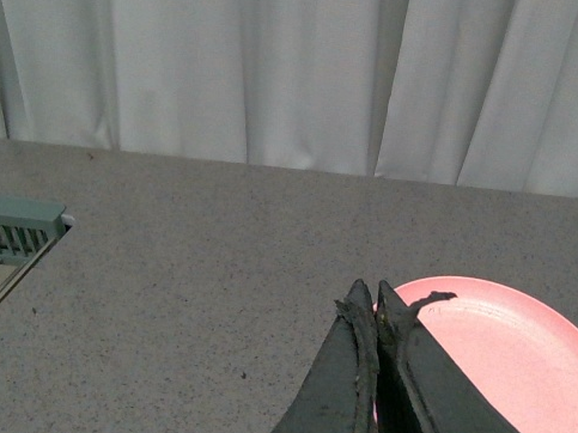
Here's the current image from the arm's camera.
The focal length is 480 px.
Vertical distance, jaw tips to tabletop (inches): 11.3
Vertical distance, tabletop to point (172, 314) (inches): 0.0
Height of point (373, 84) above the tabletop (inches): 5.7
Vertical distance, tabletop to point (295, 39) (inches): 7.7
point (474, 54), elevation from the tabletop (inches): 7.8
